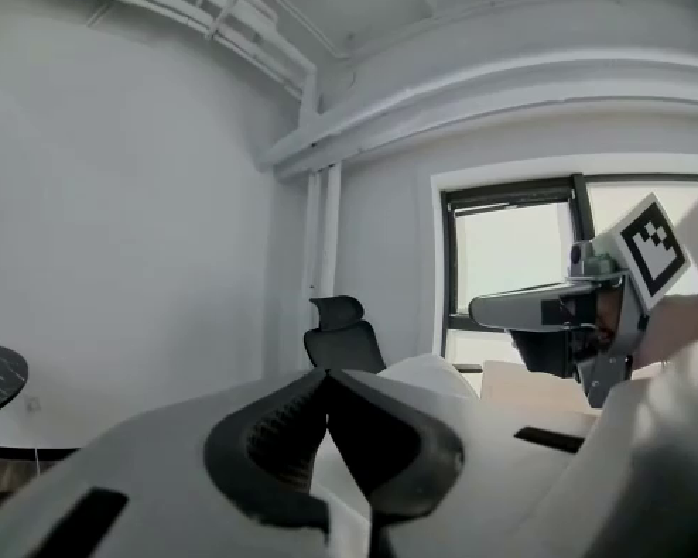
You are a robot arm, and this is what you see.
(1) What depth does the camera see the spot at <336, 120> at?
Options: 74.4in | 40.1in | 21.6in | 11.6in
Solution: 40.1in
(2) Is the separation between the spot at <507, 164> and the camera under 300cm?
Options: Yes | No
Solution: Yes
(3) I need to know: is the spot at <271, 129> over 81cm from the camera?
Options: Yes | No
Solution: Yes
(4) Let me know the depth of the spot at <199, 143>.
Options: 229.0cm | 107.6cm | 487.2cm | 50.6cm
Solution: 107.6cm
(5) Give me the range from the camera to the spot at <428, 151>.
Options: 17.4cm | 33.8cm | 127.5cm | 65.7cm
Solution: 127.5cm
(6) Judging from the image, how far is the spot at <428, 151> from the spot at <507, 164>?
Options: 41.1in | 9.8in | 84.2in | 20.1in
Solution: 20.1in
